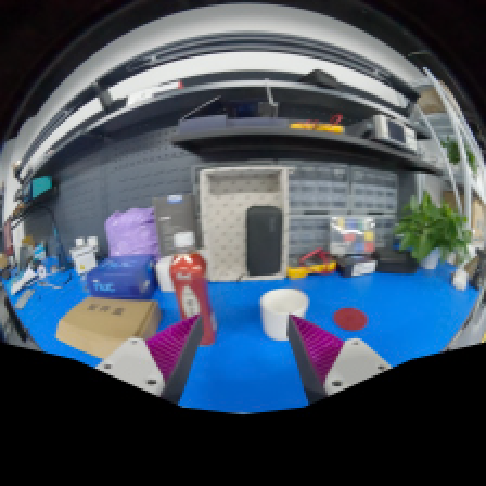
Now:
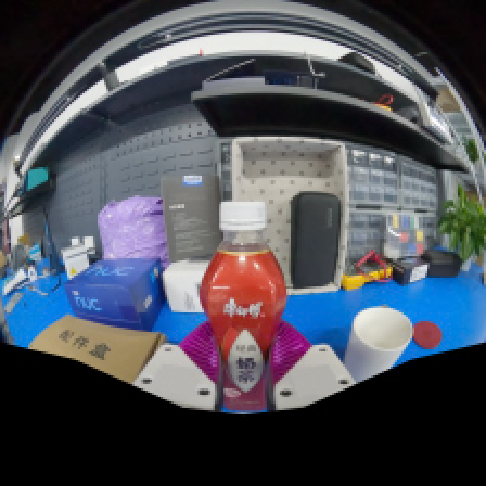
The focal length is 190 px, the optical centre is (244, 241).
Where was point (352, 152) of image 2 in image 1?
[301, 169]
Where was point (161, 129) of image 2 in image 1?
[151, 147]
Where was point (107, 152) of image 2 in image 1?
[106, 166]
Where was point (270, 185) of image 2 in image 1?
[230, 200]
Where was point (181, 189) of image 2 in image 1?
[167, 206]
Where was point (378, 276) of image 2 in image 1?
[320, 269]
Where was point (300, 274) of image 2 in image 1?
[252, 265]
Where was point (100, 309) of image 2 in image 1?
[114, 289]
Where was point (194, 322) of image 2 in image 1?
hidden
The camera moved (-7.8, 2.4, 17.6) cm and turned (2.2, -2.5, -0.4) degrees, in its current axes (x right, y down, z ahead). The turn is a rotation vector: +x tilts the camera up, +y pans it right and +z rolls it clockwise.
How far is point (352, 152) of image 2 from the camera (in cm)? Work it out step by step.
Same point in image 1: (301, 169)
Lens distortion: too large to triangulate
Depth by eye ~ 42.4 cm
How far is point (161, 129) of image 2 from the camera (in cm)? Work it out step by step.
Same point in image 1: (151, 147)
Lens distortion: too large to triangulate
Depth by eye ~ 57.5 cm
